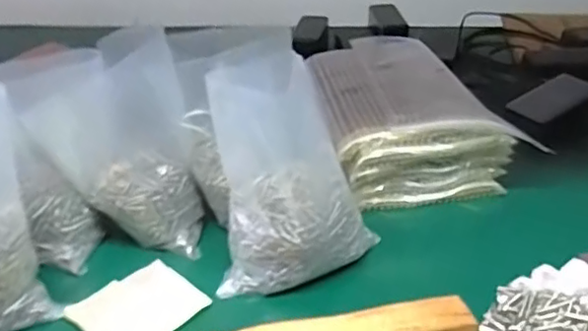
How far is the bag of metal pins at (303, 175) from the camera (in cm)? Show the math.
Edges: (292, 51), (292, 288)
True span ≈ 23.8 cm
Span in the image = 288 - 51 = 237 px
Focal length ≈ 620 px
Depth = focal length · true span / span in the image = 620 · 23.8 / 237 = 62.3 cm
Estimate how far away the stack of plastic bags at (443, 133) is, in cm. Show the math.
Edges: (335, 147), (550, 149)
True span ≈ 28.4 cm
Span in the image = √((550 - 335)² + (149 - 147)²) = 215 px
Depth = focal length · true span / span in the image = 620 · 28.4 / 215 = 81.9 cm
